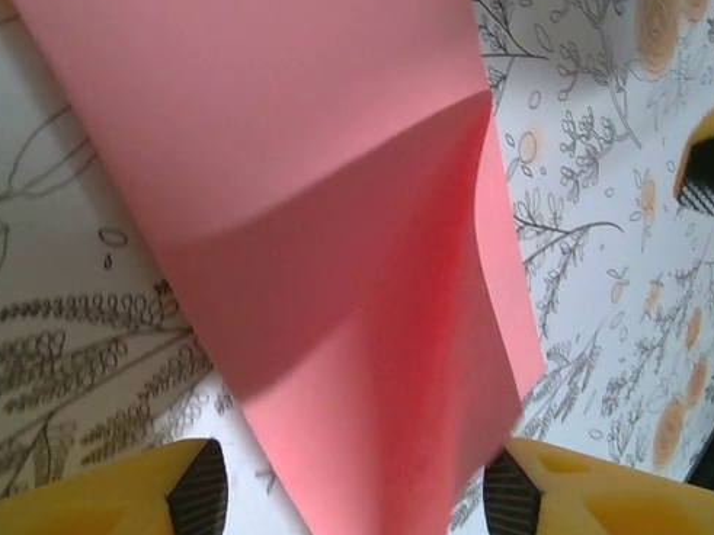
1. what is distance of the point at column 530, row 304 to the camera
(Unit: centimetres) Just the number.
17.8
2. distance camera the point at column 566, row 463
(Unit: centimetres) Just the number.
8.0
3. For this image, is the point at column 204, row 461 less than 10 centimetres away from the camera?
Yes.
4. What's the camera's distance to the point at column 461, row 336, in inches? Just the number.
5.9
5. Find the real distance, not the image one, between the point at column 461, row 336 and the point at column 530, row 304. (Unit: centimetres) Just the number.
3.9
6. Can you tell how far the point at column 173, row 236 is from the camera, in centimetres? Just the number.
9.4
